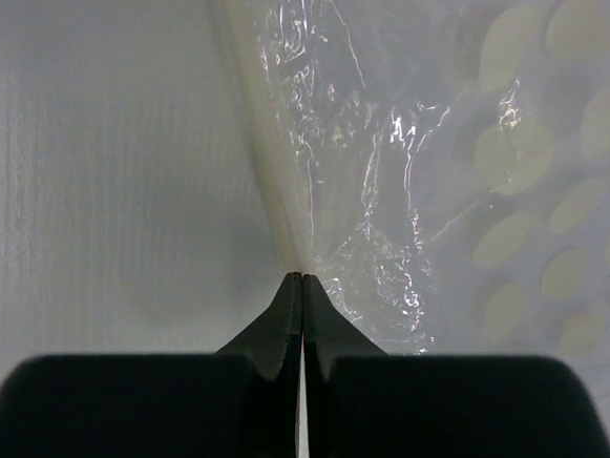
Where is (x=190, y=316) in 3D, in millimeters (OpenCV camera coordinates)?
(-41, 32, 148)

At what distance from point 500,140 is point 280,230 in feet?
0.32

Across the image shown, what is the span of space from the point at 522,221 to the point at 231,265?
5.10 inches

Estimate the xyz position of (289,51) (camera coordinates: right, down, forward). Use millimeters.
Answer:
(-5, -56, 131)

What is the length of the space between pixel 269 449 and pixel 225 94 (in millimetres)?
105

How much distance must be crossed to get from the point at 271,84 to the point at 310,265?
0.215 feet

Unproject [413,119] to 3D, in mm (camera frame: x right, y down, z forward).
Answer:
(40, -40, 151)

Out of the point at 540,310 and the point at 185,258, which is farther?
the point at 540,310

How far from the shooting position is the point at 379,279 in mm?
166

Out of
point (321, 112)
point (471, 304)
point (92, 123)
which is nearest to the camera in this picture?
point (92, 123)

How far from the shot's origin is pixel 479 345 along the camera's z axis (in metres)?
0.20

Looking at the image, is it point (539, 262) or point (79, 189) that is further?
point (539, 262)

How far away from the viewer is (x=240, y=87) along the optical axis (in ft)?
0.42

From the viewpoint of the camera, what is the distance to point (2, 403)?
0.106 feet

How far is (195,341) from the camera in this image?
15.2 cm

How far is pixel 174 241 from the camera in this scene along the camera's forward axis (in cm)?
13.8

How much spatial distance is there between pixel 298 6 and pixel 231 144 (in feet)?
0.16

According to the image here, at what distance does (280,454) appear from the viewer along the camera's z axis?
6.6cm

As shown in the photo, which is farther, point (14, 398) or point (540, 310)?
point (540, 310)

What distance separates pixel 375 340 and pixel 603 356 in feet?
0.52

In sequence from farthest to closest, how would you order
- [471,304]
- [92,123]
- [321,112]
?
[471,304], [321,112], [92,123]

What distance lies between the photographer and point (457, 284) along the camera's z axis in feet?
0.59

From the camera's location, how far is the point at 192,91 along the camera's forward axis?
0.411 feet
